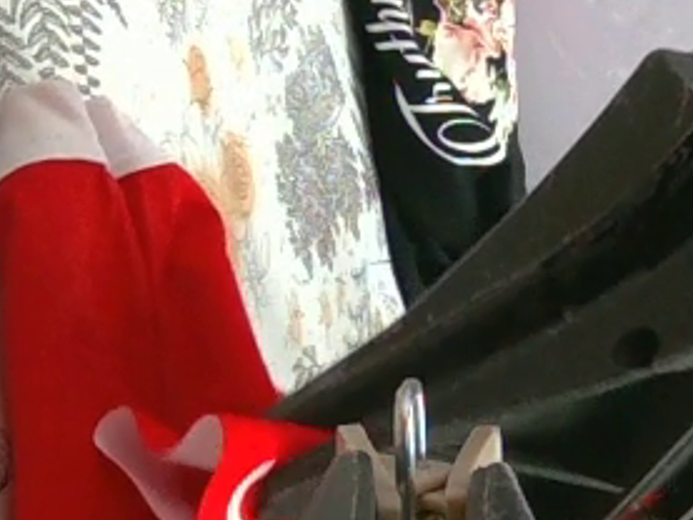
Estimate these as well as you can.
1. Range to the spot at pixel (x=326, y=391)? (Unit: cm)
It's 21.6 cm away.
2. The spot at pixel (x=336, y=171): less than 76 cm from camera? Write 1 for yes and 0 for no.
1
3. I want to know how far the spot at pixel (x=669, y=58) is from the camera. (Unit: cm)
Somewhere near 21.7 cm.
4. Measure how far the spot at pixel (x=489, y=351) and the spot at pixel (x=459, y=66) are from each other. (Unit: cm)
Somewhere around 43.5 cm.
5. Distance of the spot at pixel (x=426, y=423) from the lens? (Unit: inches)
Looks like 8.2 in.
